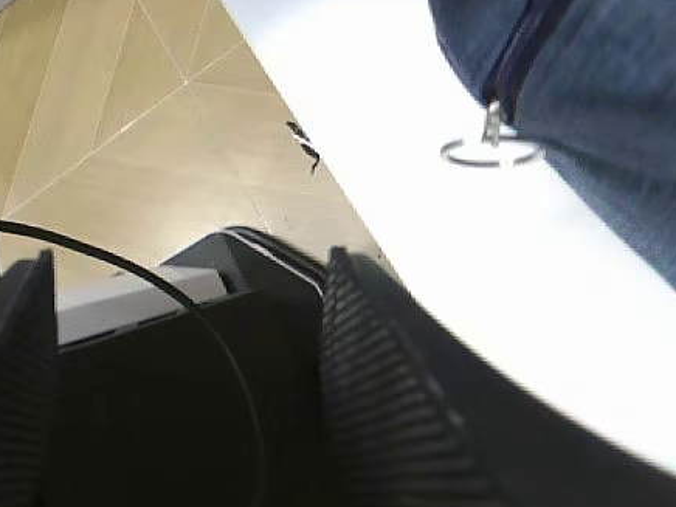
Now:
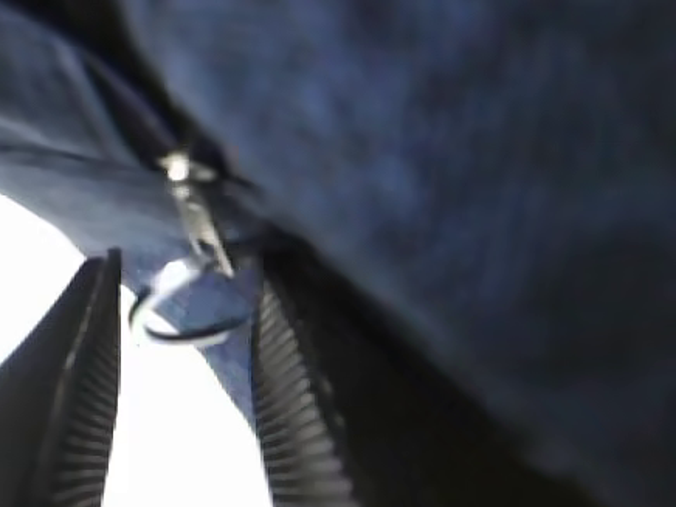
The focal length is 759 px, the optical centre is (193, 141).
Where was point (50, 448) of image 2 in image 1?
on the gripper
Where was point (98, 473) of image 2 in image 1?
on the gripper
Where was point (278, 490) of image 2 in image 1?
on the gripper
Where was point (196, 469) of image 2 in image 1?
[581, 214]
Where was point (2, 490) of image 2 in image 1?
on the gripper
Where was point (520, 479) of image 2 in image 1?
on the gripper
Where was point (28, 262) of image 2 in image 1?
[444, 95]
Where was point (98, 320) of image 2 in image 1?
on the gripper
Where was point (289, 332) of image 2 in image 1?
on the gripper
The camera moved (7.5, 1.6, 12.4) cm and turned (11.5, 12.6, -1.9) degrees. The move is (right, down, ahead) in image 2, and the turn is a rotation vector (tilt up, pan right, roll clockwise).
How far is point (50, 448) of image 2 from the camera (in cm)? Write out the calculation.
In image 1: it moves with the camera, so can't triangulate
Depth by eye ≈ 6.9 cm
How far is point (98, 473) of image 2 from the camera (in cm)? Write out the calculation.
In image 1: it moves with the camera, so can't triangulate
Depth by eye ≈ 9.8 cm
